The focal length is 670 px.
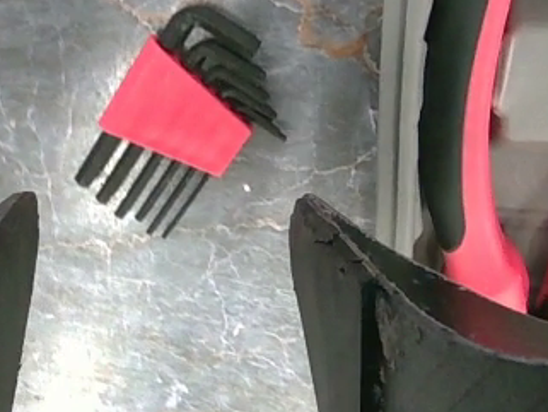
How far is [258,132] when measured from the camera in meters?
0.176

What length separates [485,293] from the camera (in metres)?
0.159

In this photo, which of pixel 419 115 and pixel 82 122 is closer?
pixel 419 115

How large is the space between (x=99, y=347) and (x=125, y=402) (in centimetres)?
2.1

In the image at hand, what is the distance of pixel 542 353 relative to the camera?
71 millimetres

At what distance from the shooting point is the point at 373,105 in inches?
6.71

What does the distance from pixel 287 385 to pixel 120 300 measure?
0.182 ft

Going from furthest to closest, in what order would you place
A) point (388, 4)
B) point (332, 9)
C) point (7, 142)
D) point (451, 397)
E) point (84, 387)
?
point (84, 387)
point (7, 142)
point (332, 9)
point (388, 4)
point (451, 397)

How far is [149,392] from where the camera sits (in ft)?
0.701

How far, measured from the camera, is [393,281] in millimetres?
100

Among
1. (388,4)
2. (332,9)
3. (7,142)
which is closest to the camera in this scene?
(388,4)

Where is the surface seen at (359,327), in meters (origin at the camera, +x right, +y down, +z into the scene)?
(0.012, 0.017, 0.103)

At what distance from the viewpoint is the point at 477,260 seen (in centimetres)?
15.6

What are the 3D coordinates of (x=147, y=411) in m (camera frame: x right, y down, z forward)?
(-0.041, 0.065, 0.217)

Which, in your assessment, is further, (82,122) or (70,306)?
(70,306)

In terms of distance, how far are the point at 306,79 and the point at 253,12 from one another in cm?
2.1

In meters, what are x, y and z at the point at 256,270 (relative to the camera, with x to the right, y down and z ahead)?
(-0.005, 0.018, 0.192)

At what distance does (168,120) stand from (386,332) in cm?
9.6

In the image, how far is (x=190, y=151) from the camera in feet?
0.567

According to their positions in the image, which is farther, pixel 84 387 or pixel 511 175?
pixel 84 387

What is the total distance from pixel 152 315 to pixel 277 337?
0.037 m

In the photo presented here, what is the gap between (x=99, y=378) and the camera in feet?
0.702

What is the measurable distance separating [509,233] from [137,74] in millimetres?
99
